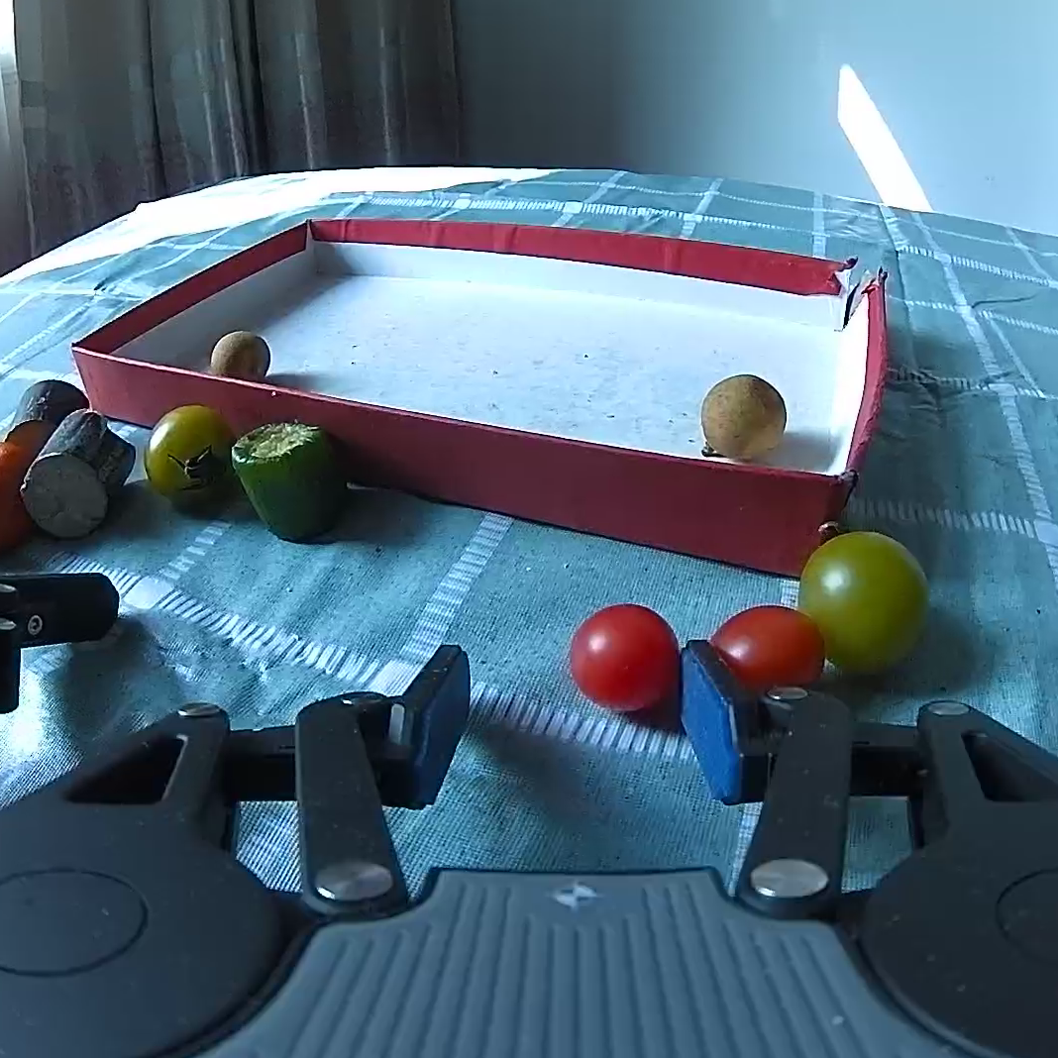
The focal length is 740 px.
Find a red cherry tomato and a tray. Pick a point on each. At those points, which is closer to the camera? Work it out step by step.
Red cherry tomato: pixel (621, 650), depth ≈ 15.2 cm
Tray: pixel (511, 369), depth ≈ 30.9 cm
Compare the depths: 15.2 < 30.9
Closer to the camera: red cherry tomato
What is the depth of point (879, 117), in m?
0.938
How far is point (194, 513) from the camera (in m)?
0.232
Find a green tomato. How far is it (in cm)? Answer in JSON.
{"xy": [864, 587], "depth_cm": 16.1}
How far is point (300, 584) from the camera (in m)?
0.203
